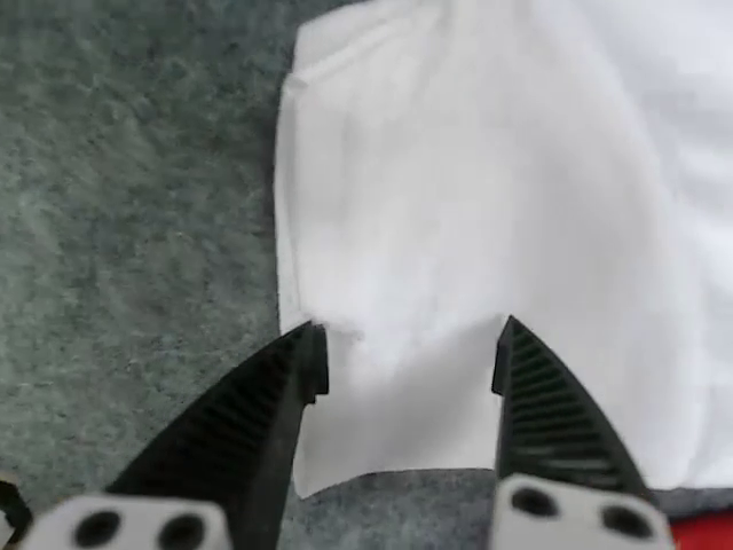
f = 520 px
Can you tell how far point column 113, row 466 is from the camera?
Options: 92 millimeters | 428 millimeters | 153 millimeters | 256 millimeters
153 millimeters
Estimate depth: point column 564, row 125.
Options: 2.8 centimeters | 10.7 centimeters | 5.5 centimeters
10.7 centimeters
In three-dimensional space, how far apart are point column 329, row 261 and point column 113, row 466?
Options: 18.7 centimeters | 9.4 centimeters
9.4 centimeters
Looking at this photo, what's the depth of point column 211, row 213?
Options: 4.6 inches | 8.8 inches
4.6 inches
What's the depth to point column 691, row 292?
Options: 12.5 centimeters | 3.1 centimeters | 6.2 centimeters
12.5 centimeters
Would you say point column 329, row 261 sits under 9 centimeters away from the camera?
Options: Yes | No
No
